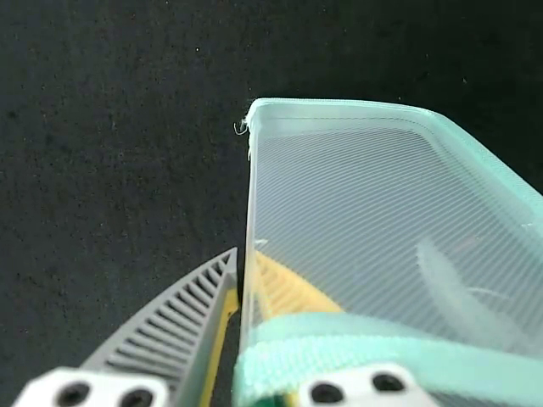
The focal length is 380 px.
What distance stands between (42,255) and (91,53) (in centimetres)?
14.1

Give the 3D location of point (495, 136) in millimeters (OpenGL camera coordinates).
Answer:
(150, 40, -249)

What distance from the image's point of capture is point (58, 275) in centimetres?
27.1

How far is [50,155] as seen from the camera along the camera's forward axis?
261 millimetres

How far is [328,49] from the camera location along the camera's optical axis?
0.244 m

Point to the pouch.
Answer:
[374, 220]

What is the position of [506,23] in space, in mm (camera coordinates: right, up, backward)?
(153, 109, -240)

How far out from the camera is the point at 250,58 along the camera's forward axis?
0.247 metres

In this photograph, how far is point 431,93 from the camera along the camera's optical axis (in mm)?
246

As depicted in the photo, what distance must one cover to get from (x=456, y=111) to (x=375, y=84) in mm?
55

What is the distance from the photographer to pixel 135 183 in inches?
10.25

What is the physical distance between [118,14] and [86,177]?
0.107 metres

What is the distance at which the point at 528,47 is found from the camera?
0.794ft

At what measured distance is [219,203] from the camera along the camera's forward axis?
261 mm

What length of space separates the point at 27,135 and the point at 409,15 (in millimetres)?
260
